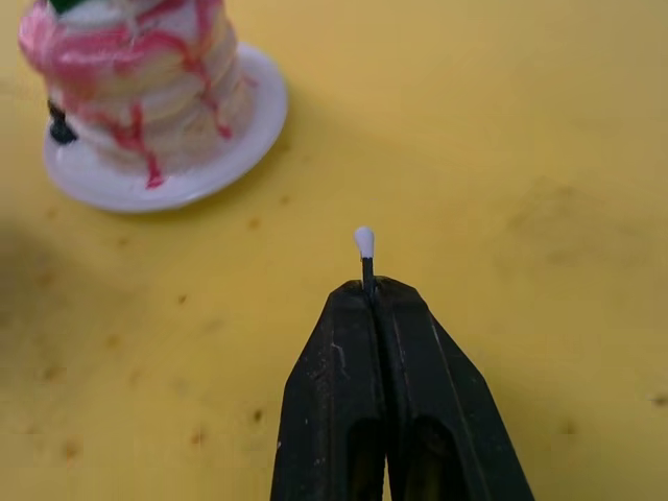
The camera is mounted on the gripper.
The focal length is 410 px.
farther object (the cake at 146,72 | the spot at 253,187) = spot at 253,187
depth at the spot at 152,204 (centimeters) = 17.6
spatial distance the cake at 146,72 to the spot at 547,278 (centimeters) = 17.0
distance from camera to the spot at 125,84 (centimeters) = 14.6
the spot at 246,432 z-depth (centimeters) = 13.9
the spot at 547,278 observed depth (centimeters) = 16.0
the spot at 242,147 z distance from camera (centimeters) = 18.6
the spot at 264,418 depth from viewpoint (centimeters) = 14.0
